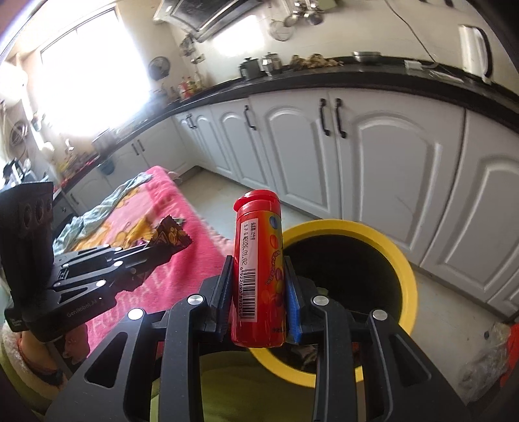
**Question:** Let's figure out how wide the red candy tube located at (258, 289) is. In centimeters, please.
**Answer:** 3

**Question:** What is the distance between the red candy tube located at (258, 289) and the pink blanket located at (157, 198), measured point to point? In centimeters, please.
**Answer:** 52

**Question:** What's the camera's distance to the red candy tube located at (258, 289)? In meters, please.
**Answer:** 0.09

